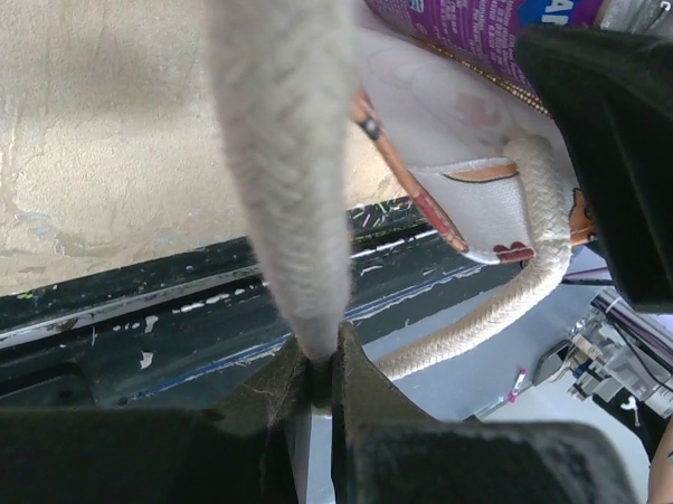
1. Give a pixel on a purple can, and its distance along the optical axis in cm.
(x=479, y=25), 13.3 cm
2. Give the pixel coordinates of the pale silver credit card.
I don't see any pale silver credit card in this image.
3. Is point (x=443, y=100) set back farther from the camera than point (x=133, y=392)? Write 1 for yes and 0 for no.
0
